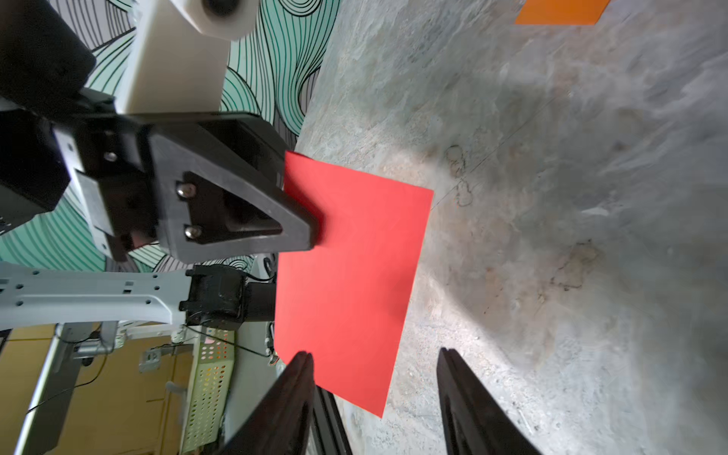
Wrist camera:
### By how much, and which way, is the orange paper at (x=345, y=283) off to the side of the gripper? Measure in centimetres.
Left: 1.4 centimetres

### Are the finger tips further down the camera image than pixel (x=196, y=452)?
No

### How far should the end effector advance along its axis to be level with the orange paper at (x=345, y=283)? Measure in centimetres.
4.2 centimetres

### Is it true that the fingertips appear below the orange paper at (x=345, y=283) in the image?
Yes

